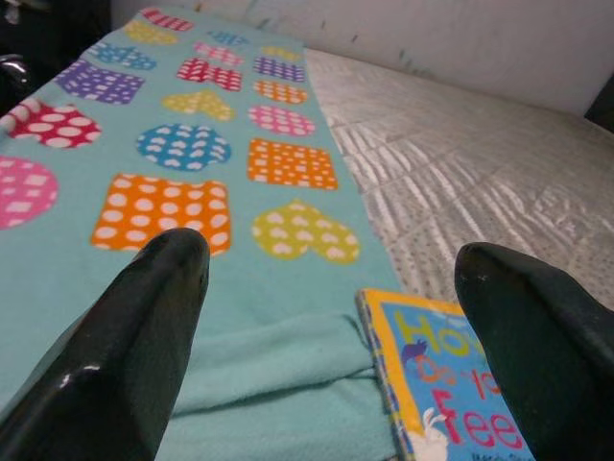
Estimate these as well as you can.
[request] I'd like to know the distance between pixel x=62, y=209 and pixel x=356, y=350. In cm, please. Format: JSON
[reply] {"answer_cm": 31.7}
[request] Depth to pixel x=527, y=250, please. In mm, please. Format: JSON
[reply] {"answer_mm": 564}
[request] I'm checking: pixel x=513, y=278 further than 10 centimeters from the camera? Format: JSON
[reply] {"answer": false}
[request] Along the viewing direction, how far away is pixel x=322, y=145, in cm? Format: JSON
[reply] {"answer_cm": 67.9}
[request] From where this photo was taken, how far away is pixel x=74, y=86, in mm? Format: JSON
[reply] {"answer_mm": 603}
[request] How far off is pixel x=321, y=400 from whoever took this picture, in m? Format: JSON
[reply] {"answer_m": 0.281}
